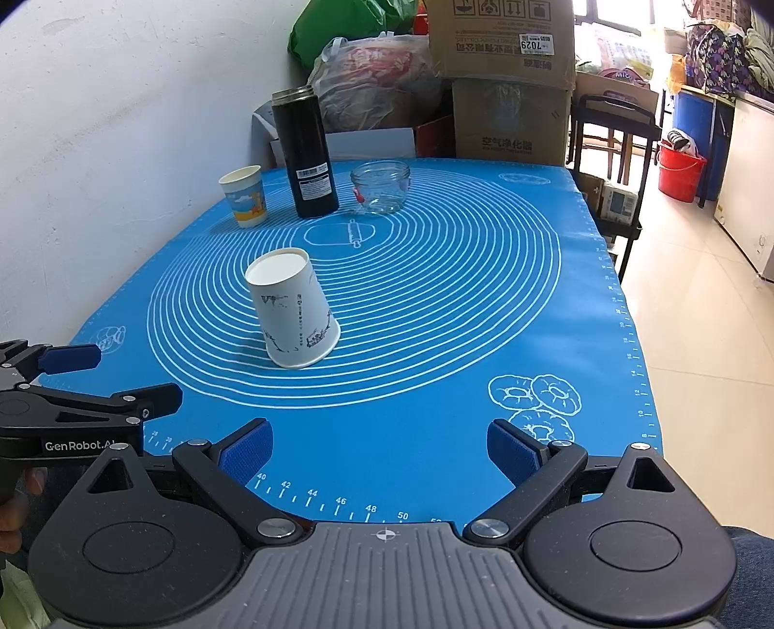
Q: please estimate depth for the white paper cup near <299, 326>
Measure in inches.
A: 10.6 in
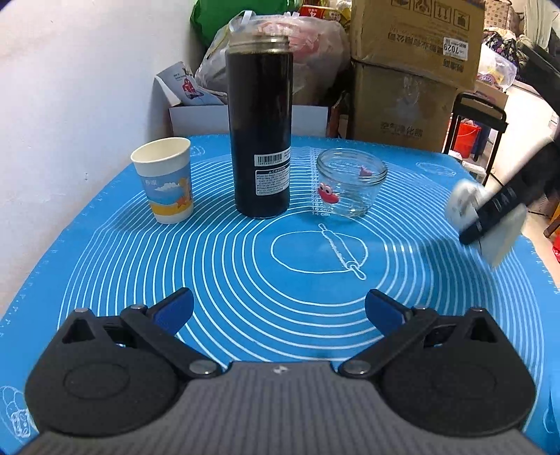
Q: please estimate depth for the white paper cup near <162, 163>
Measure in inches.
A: 9.2 in
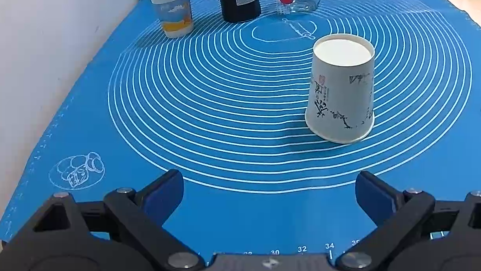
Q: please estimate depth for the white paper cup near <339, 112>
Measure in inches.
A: 9.6 in
